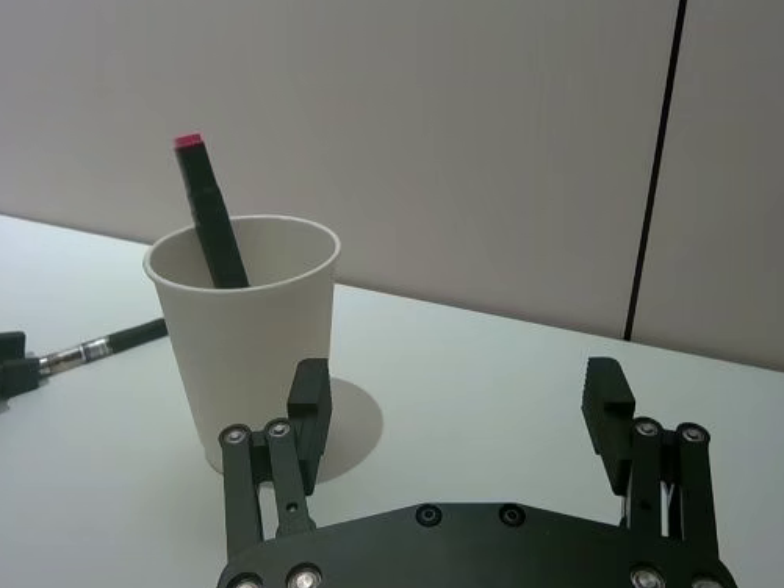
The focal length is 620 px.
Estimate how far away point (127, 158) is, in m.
0.543
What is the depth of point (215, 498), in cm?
29.2
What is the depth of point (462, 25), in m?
0.395
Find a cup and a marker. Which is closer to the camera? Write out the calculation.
Cup: at (240, 341), depth ~ 25.6 cm
Marker: at (219, 247), depth ~ 30.4 cm
Compare the depths: 25.6 < 30.4
Answer: cup
